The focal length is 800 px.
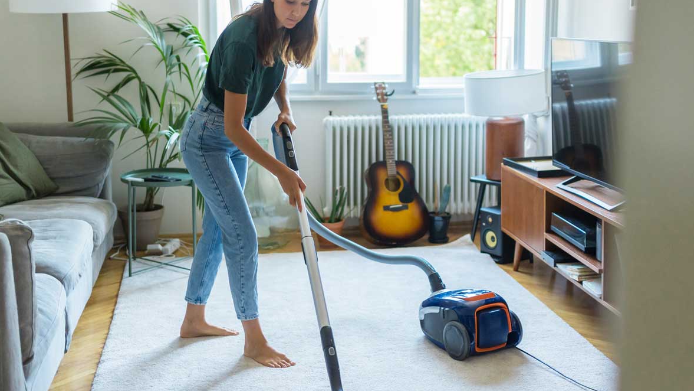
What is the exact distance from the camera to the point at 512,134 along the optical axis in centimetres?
437

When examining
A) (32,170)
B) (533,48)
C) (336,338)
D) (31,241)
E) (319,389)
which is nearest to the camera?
(31,241)

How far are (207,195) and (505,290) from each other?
5.26ft

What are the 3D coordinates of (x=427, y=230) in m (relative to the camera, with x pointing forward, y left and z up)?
(4.67, -0.47, -0.21)

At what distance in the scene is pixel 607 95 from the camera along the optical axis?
312 centimetres

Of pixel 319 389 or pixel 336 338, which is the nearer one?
pixel 319 389

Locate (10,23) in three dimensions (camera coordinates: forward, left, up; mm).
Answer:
(4438, 1828, 935)

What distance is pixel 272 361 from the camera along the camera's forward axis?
9.42 feet

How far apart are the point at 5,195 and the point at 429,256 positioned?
2116 millimetres

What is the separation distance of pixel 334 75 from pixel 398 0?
61cm

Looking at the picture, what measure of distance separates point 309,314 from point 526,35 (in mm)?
2343

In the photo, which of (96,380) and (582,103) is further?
(582,103)

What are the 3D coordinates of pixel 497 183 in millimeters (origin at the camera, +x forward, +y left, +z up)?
(4290, -818, 62)

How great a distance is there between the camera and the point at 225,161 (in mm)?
2723

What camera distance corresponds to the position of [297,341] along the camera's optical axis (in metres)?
3.11

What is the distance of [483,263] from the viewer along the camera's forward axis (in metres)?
4.16

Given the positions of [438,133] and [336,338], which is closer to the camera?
[336,338]

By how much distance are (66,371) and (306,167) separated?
88.9 inches

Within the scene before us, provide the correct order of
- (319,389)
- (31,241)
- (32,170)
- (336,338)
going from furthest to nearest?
(32,170), (336,338), (319,389), (31,241)

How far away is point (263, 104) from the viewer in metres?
2.81

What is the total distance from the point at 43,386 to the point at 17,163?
1.79 m

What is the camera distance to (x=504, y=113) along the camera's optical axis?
4.19 m

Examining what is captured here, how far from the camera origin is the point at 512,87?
4.15 meters
